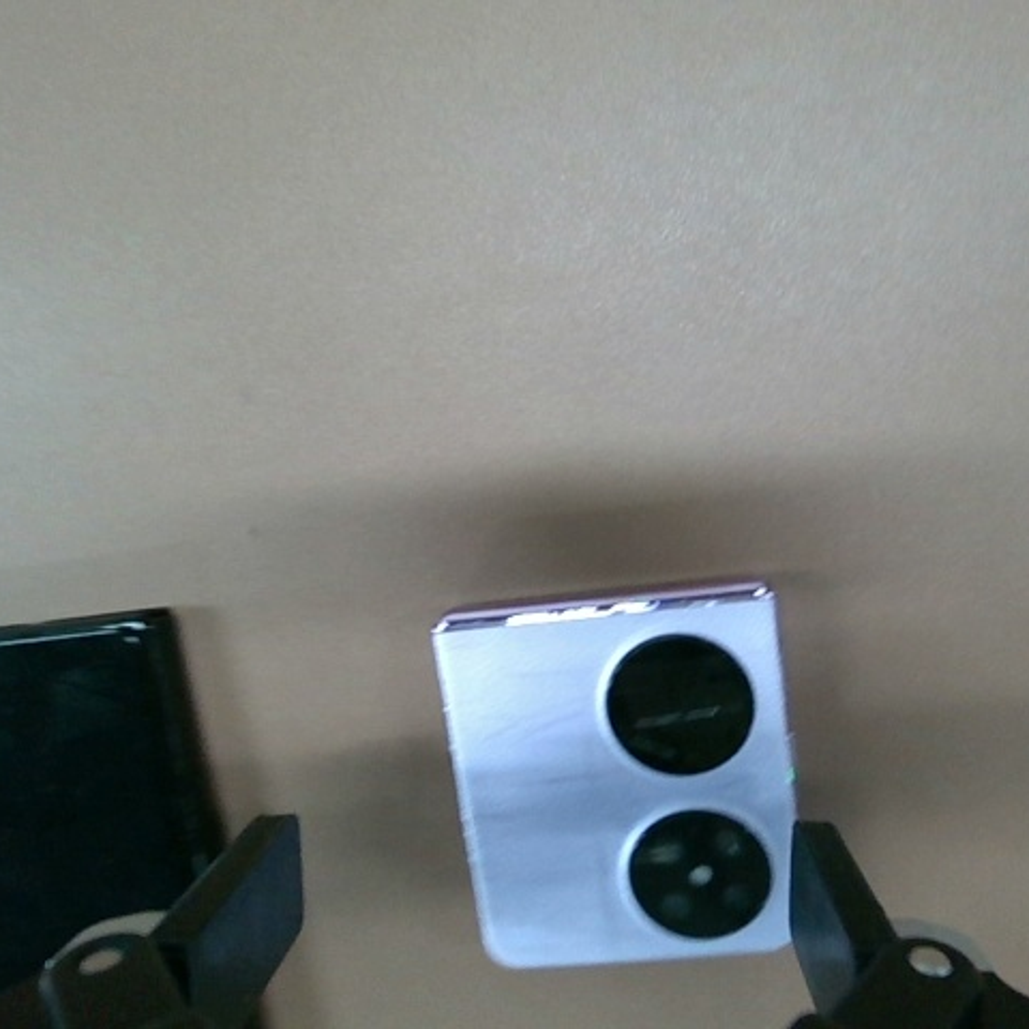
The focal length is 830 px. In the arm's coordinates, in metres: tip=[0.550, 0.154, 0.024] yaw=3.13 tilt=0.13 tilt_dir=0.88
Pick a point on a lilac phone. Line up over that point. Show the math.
Lilac phone: at (620, 774)
Spot straight below the gripper: (561, 787)
Gap right in the picture ≈ 0.014 m
Gap up in the picture ≈ 0.003 m
Picture right, in the arm's axes = (cos(yaw), sin(yaw)) = (cos(3.13), sin(3.13)) = (-1.000, 0.012)
Picture up, in the arm's axes = (-sin(yaw), cos(yaw)) = (-0.012, -1.000)
Move = gap right * picture right + gap up * picture up = 0.014 * (-1.000, 0.012) + 0.003 * (-0.012, -1.000) = (-0.014, -0.003) m
New position = tip + move = (0.550, 0.154) + (-0.014, -0.003) = (0.536, 0.151) m
Distance to move = sqrt((-0.014)^2 + (-0.003)^2) = 0.014 m
Already lined up (within 0.02 m)? 0.014 < 0.02, so yes
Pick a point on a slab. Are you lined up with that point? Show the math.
Slab: at (48, 783)
Spot straight below the gripper: (561, 787)
Gap right in the picture ≈ -0.124 m
Gap up in the picture ≈ -0.003 m
Picture right, in the arm's axes = (cos(yaw), sin(yaw)) = (cos(3.13), sin(3.13)) = (-1.000, 0.012)
Picture up, in the arm's axes = (-sin(yaw), cos(yaw)) = (-0.012, -1.000)
Move = gap right * picture right + gap up * picture up = -0.124 * (-1.000, 0.012) + (-0.003) * (-0.012, -1.000) = (0.124, 0.002) m
New position = tip + move = (0.550, 0.154) + (0.124, 0.002) = (0.674, 0.156) m
Distance to move = sqrt(0.124^2 + 0.002^2) = 0.124 m
Lined up (within 0.02 m)? 0.124 >= 0.02, so no
